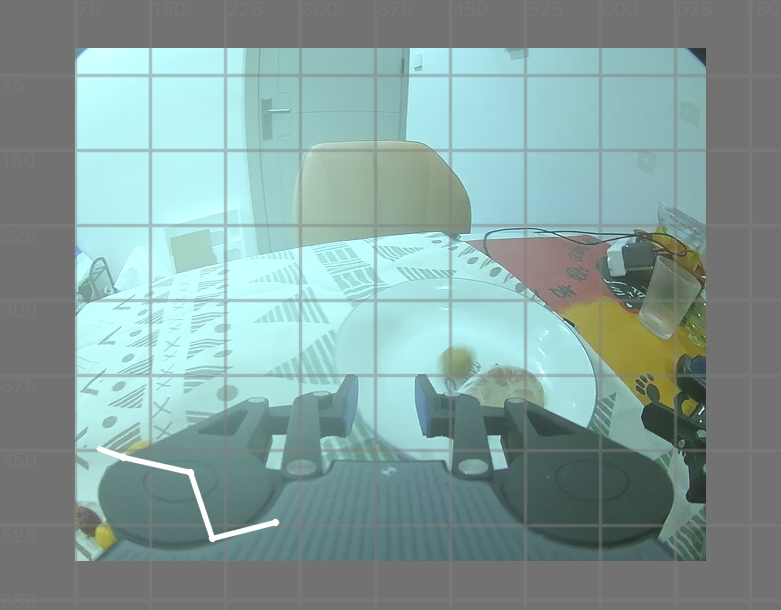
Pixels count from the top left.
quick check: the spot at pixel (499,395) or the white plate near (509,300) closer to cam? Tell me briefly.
The spot at pixel (499,395) is nearer.
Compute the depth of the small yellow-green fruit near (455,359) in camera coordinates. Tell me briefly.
Estimated at 22.3cm.
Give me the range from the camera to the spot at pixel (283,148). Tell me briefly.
Looks like 128.3cm.
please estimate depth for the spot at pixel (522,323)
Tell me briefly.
About 26.1cm.
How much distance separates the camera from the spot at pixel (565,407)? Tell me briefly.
About 18.2cm.
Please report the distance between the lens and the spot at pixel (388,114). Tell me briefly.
138.3cm.
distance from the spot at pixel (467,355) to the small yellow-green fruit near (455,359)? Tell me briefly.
1.1cm
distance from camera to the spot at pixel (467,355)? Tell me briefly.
22.5cm, roughly.
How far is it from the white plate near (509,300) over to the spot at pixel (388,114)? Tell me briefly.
I get 156.1cm.
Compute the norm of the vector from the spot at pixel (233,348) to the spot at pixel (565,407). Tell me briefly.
Around 28.5cm.
